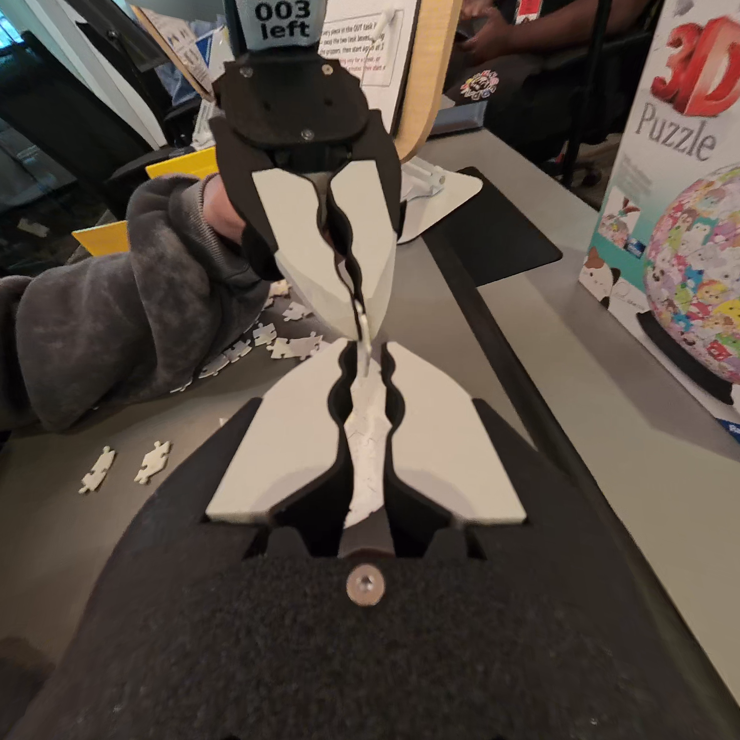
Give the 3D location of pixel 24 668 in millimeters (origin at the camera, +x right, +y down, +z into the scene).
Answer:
(-255, 221, 229)

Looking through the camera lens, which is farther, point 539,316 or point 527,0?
point 527,0

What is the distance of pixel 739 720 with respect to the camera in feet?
0.45

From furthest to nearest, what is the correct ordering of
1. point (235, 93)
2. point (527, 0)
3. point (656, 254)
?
point (527, 0) > point (656, 254) > point (235, 93)

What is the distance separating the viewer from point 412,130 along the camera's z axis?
26.6 cm

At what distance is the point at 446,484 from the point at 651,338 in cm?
25.8

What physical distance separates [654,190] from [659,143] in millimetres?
25

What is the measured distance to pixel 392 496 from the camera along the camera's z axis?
0.07 meters

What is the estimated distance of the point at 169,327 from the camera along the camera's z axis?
0.29 m

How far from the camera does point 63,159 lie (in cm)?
92.4

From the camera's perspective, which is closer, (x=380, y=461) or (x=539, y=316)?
(x=380, y=461)

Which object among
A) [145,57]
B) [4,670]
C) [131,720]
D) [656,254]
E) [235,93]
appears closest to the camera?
[131,720]

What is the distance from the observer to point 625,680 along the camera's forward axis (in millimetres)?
41

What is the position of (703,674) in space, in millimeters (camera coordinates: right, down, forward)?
(156, 143, 146)

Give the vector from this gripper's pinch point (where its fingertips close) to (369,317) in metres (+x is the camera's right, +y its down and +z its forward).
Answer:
(0.001, -0.015, 0.007)

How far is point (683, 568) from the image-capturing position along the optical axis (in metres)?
0.17

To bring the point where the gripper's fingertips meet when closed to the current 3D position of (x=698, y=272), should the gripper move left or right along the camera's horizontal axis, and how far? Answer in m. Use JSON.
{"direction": "right", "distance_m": 0.196}

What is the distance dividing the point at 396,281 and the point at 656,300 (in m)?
0.23

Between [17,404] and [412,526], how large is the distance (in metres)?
0.47

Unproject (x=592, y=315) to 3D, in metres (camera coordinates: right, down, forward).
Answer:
(0.195, -0.048, 0.271)

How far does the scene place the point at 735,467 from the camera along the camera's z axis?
0.610ft

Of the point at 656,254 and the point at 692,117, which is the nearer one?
the point at 692,117

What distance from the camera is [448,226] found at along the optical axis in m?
0.40

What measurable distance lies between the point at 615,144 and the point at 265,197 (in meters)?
2.17

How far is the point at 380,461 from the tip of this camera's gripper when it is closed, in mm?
126

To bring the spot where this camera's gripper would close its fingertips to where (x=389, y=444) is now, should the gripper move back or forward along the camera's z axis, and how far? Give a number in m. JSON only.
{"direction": "back", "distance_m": 0.064}

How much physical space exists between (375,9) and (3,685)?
59.9cm
